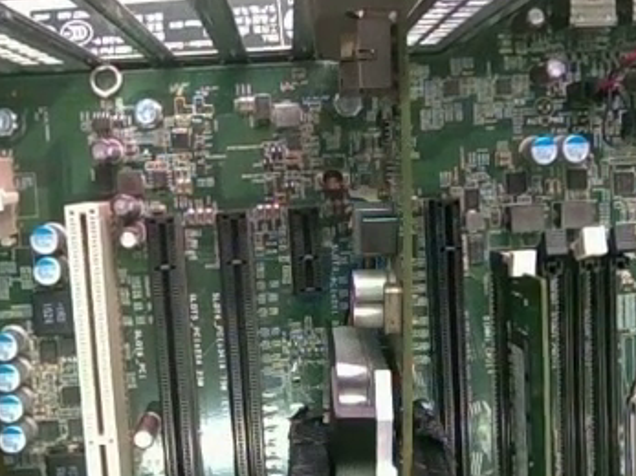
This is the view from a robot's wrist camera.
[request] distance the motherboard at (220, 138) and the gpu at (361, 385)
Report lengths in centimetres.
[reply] 10.2 centimetres
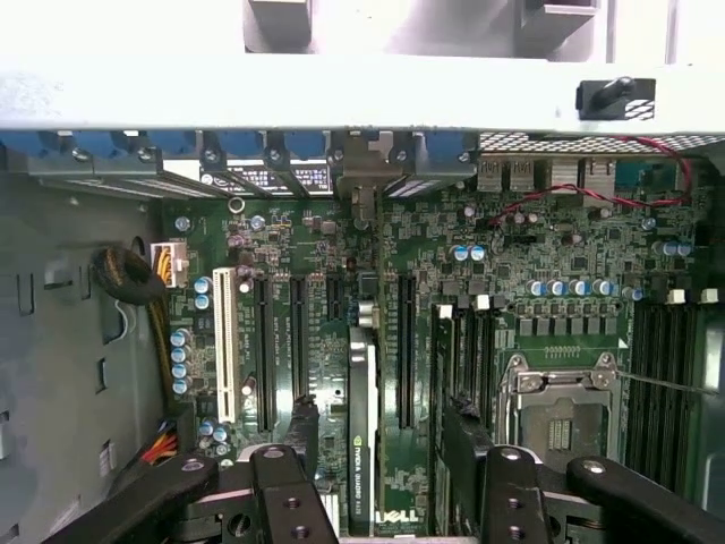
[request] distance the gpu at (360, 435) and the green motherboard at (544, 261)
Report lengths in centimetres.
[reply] 15.1 centimetres
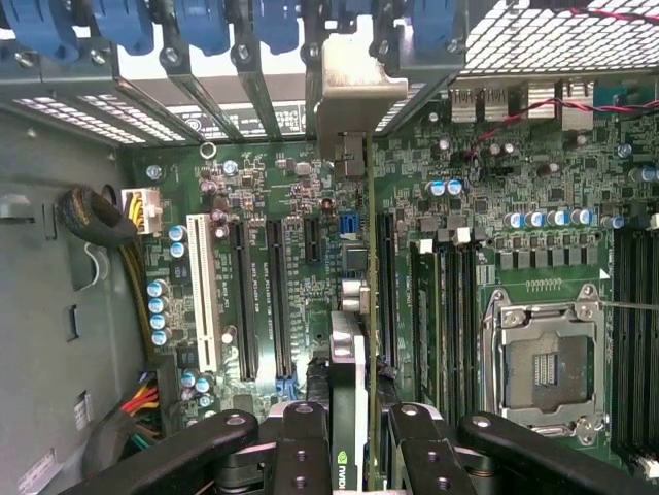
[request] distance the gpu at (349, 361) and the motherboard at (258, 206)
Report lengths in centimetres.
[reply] 12.5 centimetres
